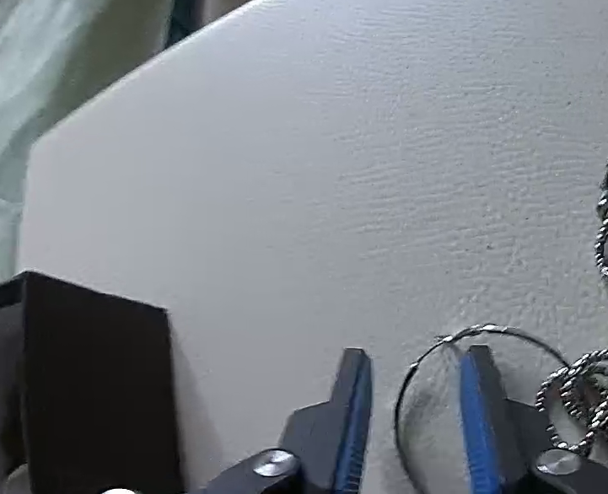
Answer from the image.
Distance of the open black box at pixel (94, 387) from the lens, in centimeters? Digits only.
13.8
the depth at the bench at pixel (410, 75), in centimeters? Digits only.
15.0
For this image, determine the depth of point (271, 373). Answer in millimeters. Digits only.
150
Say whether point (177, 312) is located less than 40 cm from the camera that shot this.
yes
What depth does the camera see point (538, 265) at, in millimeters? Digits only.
117
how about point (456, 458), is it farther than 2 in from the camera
yes
